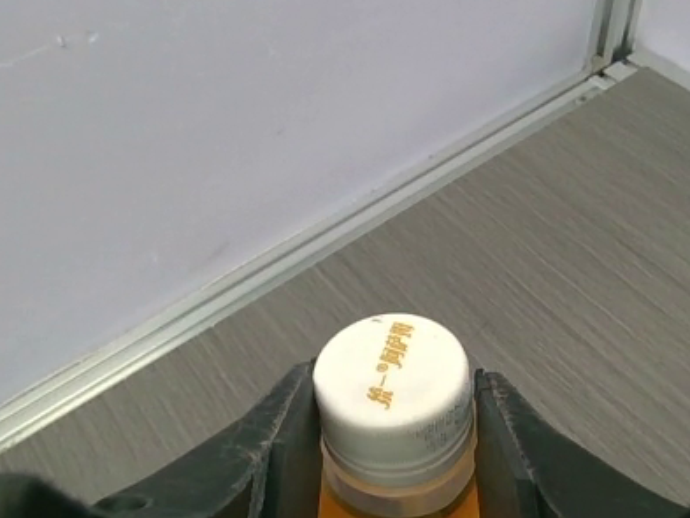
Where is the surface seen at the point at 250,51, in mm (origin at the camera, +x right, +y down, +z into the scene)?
(-58, -128, 444)

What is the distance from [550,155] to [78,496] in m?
0.394

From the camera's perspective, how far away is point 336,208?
22.42 inches

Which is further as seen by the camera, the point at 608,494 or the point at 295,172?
the point at 295,172

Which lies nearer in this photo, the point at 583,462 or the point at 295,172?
the point at 583,462

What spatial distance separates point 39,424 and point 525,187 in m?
0.361

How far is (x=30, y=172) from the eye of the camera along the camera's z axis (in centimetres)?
41.2

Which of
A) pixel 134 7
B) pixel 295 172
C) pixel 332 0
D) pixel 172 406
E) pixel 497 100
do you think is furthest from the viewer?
pixel 497 100

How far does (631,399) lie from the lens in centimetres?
37.8

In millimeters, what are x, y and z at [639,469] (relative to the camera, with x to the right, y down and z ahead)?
(159, 114, 350)

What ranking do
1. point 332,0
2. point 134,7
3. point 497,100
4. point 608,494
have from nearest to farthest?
point 608,494 → point 134,7 → point 332,0 → point 497,100

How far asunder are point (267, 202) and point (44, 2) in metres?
0.205

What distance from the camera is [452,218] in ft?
1.607

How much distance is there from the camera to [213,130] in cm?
46.3

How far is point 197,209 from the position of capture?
0.494m

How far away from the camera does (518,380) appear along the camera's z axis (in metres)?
0.397

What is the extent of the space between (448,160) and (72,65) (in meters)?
0.284

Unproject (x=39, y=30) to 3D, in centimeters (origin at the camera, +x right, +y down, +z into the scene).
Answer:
(-15.3, -11.5, 37.1)

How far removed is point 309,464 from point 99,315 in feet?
1.373

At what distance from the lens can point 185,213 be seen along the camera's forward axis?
490 millimetres

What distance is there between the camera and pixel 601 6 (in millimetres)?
600

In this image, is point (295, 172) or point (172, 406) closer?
point (172, 406)

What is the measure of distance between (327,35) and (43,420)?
0.305 metres
